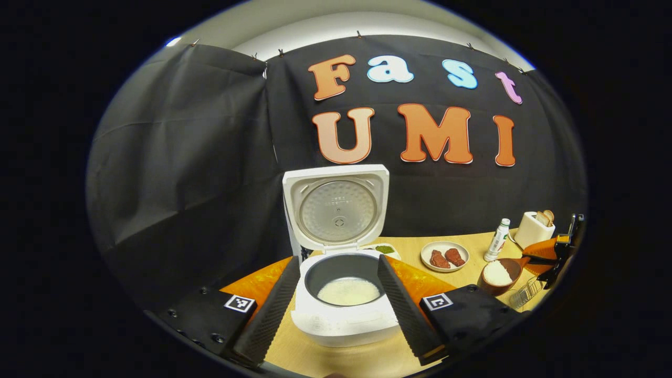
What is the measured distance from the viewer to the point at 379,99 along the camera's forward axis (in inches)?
27.96

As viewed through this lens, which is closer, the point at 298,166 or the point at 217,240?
the point at 217,240

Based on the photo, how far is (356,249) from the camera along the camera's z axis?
1.536ft

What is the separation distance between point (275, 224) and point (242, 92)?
986mm

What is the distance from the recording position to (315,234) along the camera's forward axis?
44.4 centimetres

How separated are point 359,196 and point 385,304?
11.01 inches

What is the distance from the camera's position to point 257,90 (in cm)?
84.0

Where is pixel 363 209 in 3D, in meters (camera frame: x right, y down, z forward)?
(0.070, 0.052, 0.419)

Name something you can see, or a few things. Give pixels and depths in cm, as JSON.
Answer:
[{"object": "table", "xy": [462, 278], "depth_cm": 36.9}]

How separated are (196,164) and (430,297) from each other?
790mm

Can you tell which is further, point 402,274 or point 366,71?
point 366,71

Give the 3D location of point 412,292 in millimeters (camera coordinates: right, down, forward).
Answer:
(48, 71, 79)

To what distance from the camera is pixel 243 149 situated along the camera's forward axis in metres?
0.782

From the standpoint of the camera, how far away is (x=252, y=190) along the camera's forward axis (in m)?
0.847

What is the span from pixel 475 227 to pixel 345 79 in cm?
116.1

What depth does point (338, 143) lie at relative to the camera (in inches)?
34.80

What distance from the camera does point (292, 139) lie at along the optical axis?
1015 mm

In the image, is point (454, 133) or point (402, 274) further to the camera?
point (454, 133)
